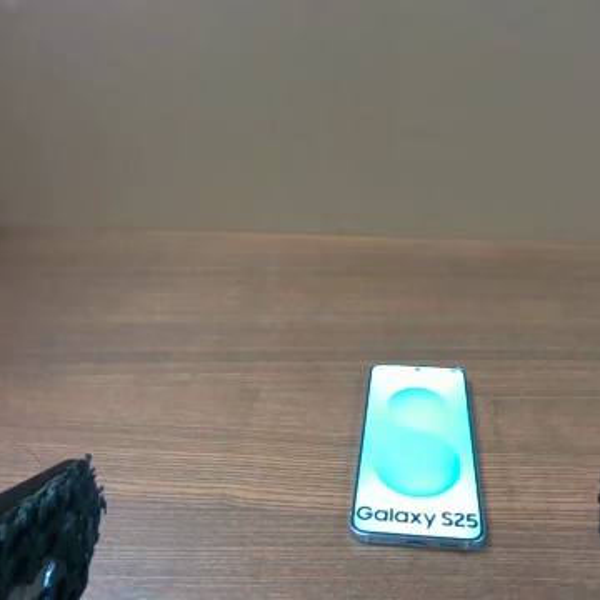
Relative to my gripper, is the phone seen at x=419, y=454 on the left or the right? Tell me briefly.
My answer: right.
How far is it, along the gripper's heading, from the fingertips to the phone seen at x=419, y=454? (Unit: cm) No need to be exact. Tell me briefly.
The phone seen at x=419, y=454: 18 centimetres.
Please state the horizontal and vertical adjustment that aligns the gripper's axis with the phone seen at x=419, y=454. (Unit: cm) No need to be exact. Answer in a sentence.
Shift 4 centimetres right and 15 centimetres down.
